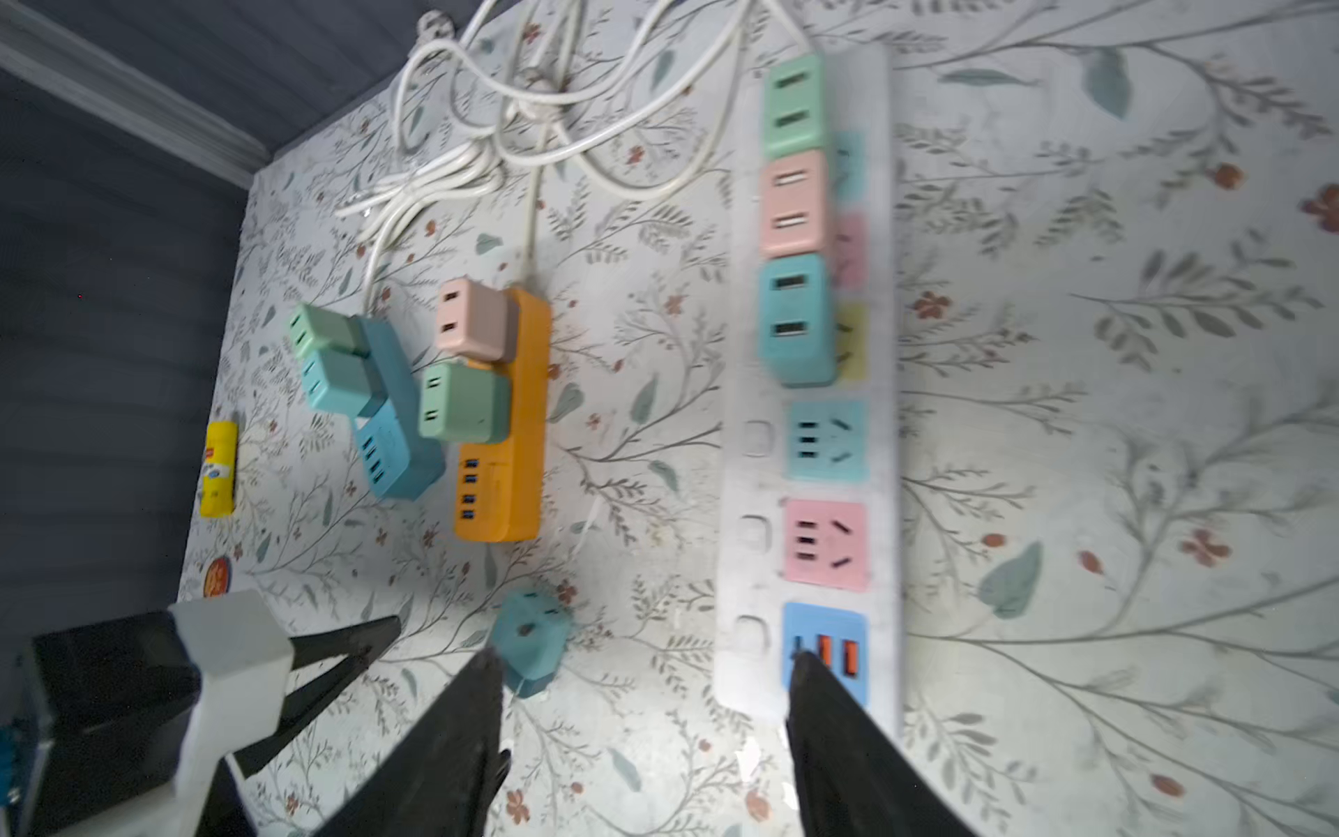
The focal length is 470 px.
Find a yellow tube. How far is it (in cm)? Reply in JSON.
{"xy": [221, 472], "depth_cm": 50.9}
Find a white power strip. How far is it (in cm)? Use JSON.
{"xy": [747, 507], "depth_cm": 22.2}
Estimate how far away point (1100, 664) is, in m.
0.178
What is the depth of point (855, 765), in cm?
6.9
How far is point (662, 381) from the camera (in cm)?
28.9
